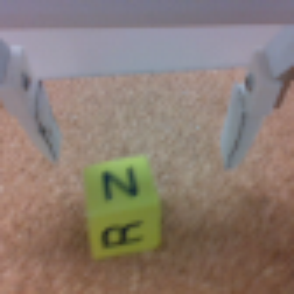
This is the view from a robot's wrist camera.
[request] The yellow-green lettered block located at x=124, y=208 width? Tell me briefly.
[reply] That'd be about 1.3 inches.
[request] how long is the yellow-green lettered block located at x=124, y=208 actually, not in the image
Tell me briefly.
[reply] It measures roughly 1.8 inches.
[request] Report the depth value at the yellow-green lettered block located at x=124, y=208. Tell me briefly.
[reply] The depth is 6.7 inches.
